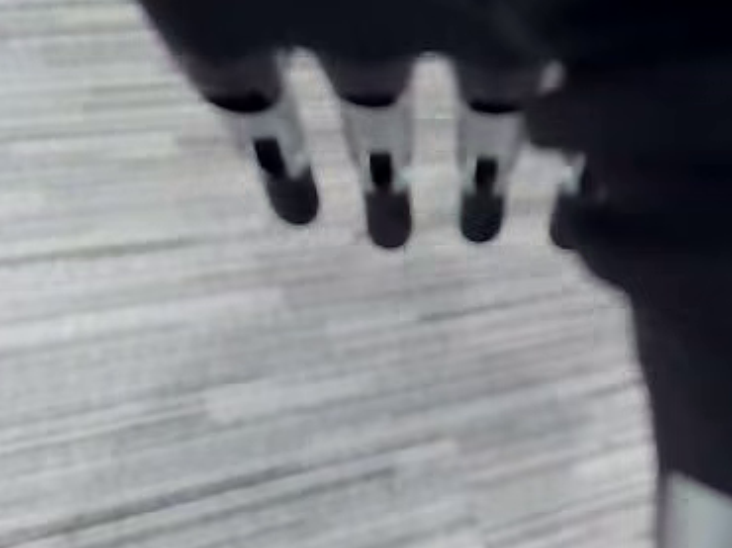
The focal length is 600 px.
Operator: How far does the camera sit from pixel x=586, y=527?
Robot: Approximately 59.0 centimetres
Operator: Give me the depth of pixel x=695, y=467.
Robot: Approximately 6.9 centimetres
Operator: Looking at this photo, would you say pixel x=22, y=200 is nearer to the camera than pixel x=400, y=0?
Robot: No
Operator: Straight-line distance, pixel x=147, y=525 to pixel x=22, y=200?
Robot: Approximately 35.7 centimetres
